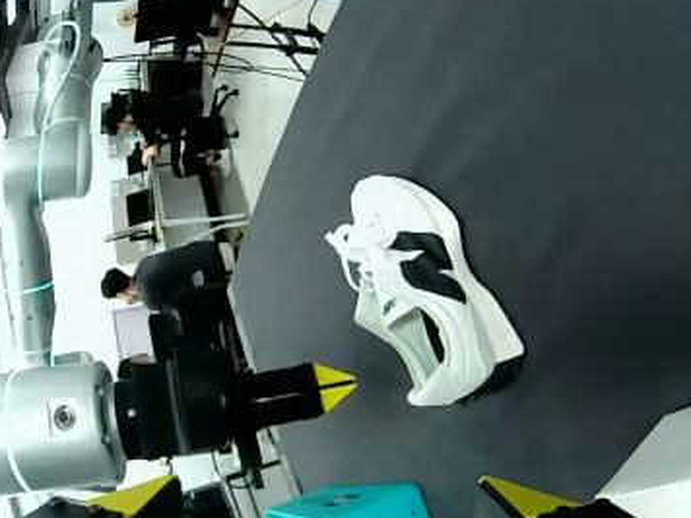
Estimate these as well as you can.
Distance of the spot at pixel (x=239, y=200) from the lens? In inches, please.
136.8 inches.

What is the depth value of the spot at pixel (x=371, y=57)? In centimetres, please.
52.8 centimetres.

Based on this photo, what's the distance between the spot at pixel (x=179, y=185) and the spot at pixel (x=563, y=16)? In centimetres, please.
433.3 centimetres.

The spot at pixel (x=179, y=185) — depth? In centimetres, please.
410.8 centimetres.

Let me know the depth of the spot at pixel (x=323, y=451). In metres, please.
0.822 metres.

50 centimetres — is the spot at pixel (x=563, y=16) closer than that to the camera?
Yes.

